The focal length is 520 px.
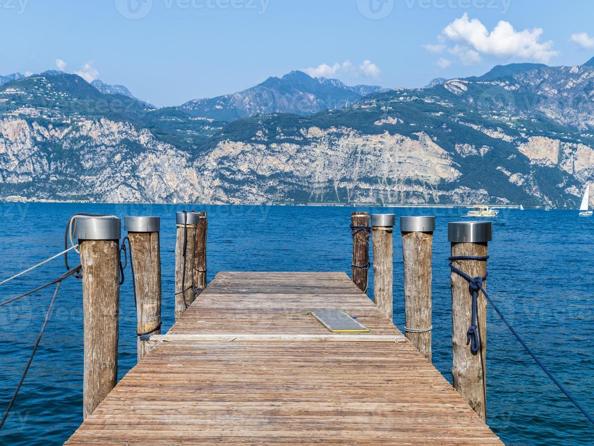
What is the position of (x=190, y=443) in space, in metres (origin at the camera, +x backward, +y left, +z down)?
(-4.08, 0.85, 1.75)

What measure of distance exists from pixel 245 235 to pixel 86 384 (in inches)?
2830

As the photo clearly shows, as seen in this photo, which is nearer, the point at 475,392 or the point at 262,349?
the point at 475,392

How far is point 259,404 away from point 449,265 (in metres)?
2.41

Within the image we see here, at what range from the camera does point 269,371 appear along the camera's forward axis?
6.05 meters

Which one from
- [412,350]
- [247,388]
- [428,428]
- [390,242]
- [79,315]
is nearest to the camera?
[428,428]

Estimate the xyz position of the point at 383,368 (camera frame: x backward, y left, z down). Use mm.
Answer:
(-6207, -1030, 1736)

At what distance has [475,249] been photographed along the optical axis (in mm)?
5357

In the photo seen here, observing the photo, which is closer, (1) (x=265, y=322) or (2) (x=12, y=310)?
(1) (x=265, y=322)

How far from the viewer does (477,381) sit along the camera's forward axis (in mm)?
5535

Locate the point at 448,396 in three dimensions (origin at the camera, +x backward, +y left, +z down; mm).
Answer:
(-5261, -1531, 1747)

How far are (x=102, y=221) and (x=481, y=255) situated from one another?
13.1ft

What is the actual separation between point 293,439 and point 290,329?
13.2 ft

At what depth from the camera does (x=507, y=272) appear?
41.9 m

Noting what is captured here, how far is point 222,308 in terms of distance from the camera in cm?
996

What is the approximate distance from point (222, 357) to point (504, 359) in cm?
1377

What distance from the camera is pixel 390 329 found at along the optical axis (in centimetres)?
817

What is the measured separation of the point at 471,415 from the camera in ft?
15.7

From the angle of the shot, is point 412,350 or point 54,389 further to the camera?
point 54,389

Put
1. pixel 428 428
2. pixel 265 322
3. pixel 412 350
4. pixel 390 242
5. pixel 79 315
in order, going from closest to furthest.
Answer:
1. pixel 428 428
2. pixel 412 350
3. pixel 265 322
4. pixel 390 242
5. pixel 79 315

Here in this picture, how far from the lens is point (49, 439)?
10725mm

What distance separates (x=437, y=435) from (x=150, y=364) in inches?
137

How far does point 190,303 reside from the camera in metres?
12.9
